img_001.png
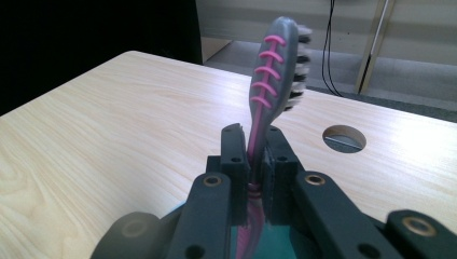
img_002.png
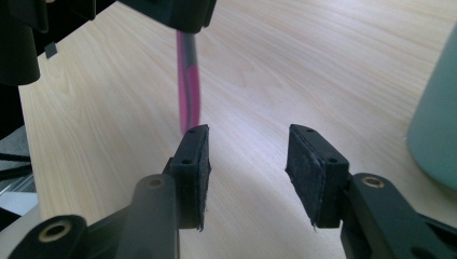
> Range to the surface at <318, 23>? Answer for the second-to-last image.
123.8 centimetres
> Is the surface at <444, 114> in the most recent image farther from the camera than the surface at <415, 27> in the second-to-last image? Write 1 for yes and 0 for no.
0
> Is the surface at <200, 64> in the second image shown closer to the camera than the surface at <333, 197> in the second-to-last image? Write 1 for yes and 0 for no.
0
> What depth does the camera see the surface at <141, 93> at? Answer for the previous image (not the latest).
43.7 centimetres
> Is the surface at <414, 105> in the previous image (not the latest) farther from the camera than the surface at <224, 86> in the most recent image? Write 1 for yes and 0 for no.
1
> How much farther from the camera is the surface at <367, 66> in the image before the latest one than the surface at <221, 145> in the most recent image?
103.4 centimetres
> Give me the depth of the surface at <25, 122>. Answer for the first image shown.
41.8 centimetres
